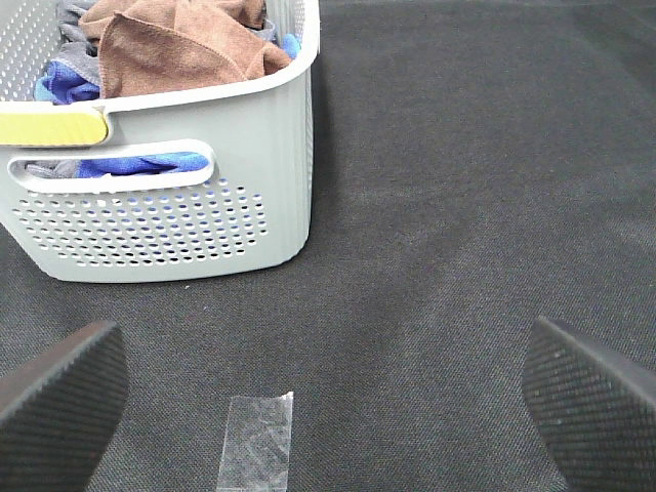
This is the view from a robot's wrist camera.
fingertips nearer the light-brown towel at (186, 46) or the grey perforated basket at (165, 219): The grey perforated basket
